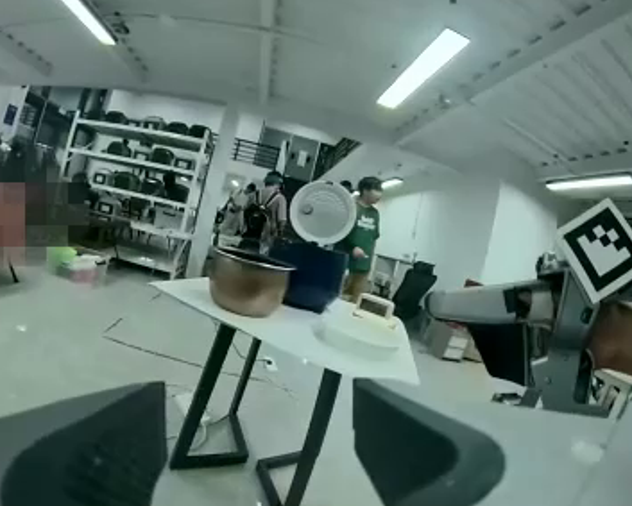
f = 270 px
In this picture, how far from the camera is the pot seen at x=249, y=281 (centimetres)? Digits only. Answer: 59
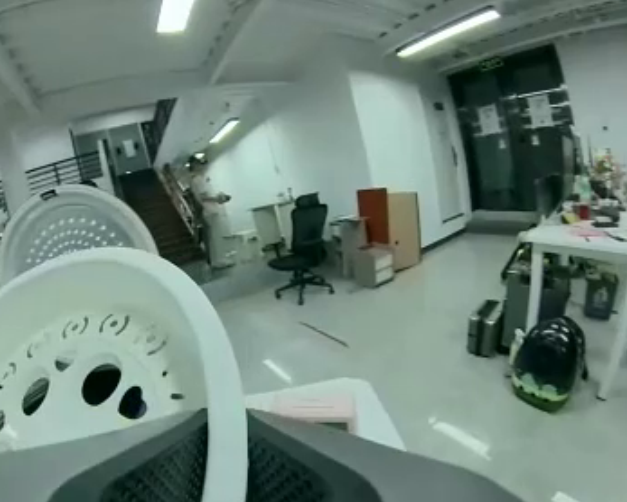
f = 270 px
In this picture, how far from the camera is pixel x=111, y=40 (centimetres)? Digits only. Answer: 170
